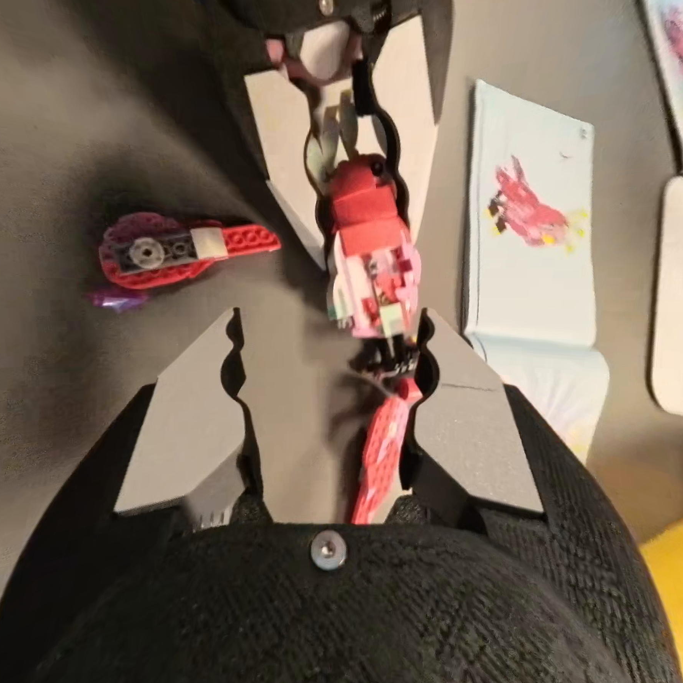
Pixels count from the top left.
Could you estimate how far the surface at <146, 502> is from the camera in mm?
60
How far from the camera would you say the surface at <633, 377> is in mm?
288
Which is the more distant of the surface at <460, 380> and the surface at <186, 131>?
surface at <186, 131>
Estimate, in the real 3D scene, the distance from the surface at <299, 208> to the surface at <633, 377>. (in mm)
328
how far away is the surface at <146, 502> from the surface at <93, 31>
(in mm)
254
